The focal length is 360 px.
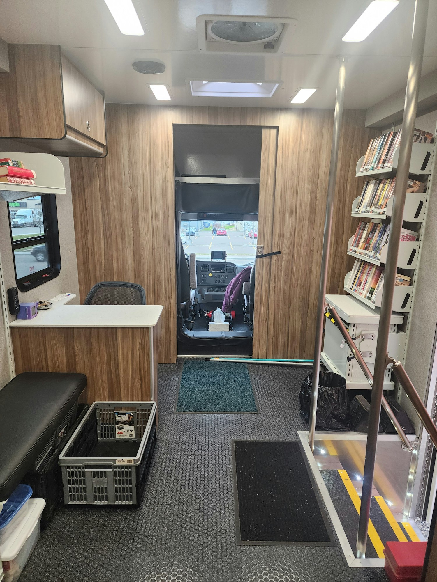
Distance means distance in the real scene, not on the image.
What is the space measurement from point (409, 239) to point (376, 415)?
5.43 ft

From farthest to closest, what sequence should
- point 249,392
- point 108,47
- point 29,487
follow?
point 249,392 → point 108,47 → point 29,487

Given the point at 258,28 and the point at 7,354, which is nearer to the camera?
the point at 258,28

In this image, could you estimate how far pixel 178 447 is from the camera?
249 centimetres

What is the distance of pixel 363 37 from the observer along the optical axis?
1.86 m

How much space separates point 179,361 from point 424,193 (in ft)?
8.97

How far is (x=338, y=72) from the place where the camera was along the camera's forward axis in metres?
1.94

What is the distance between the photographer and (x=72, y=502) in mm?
1968

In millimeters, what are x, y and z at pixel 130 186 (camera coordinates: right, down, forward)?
(-856, -1018, 3523)

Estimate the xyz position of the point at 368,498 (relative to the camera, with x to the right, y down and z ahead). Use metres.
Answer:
(0.65, 0.90, 1.57)

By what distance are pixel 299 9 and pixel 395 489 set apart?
284 cm

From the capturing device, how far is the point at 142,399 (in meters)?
2.50

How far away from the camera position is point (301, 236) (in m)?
3.66

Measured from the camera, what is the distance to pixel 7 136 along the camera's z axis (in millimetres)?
2215

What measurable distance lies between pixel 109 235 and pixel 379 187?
252 centimetres

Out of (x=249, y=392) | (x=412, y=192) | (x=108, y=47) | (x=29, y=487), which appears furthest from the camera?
(x=249, y=392)

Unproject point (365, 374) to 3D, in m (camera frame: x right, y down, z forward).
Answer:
(0.73, 0.41, 1.78)

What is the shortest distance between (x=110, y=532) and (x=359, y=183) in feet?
11.2

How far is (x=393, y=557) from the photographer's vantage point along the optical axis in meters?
1.58

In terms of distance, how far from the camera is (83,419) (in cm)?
223

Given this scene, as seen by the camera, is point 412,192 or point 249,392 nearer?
point 412,192

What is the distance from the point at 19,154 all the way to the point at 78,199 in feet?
4.92

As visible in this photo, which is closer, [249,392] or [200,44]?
[200,44]
